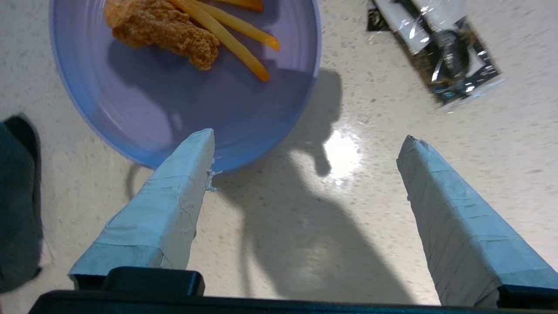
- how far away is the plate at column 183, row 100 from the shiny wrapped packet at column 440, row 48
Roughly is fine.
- about 21 centimetres
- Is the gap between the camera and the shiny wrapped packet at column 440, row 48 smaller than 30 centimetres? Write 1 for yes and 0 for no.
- 1
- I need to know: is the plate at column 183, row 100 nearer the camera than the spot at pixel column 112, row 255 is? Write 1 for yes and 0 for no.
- 0
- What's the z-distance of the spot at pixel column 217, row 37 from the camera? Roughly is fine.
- about 21 centimetres
